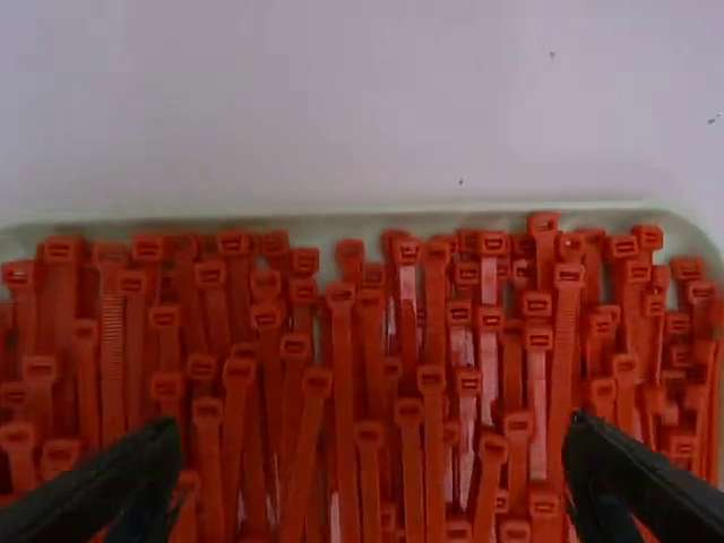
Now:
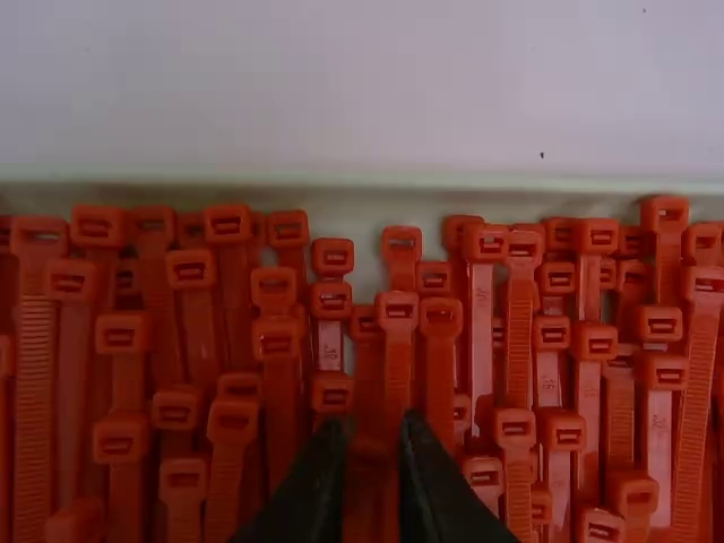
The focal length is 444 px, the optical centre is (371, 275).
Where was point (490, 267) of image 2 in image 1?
[413, 267]
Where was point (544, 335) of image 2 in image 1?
[453, 314]
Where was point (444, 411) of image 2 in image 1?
[382, 366]
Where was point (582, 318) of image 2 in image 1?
[483, 301]
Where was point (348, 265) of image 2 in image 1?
[315, 267]
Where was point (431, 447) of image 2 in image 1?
on the gripper
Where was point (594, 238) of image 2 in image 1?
[488, 244]
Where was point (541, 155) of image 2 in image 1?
[460, 182]
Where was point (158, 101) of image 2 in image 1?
[183, 157]
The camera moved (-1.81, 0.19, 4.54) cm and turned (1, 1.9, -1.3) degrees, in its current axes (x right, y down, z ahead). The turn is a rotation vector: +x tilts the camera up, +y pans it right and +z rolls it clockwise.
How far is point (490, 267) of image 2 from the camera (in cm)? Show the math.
In image 1: (413, 267)
Lens distortion: small
Without the rotation = (413, 267) rotated by (-1, -1.9, 1.3) degrees = (398, 276)
Parallax in x = 398 - 490 = -92 px
Pixels from centre = 398 - 371 = 27 px
Depth = (focal length × move right - pixels from centre × move ahead) / parallax = (444 × (-1.81) - 27 × 4.54) / (-92) = (-803.64 - 122.58) / (-92) = -926.22 / (-92) = 10.1 cm
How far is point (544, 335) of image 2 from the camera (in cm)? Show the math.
In image 1: (453, 314)
Lens distortion: small
Without the rotation = (453, 314) rotated by (-1, -1.9, 1.3) degrees = (437, 323)
Parallax in x = 437 - 544 = -107 px
Pixels from centre = 437 - 371 = 66 px
Depth = (focal length × move right - pixels from centre × move ahead) / parallax = (444 × (-1.81) - 66 × 4.54) / (-107) = (-803.64 - 299.64) / (-107) = -1103.28 / (-107) = 10.3 cm
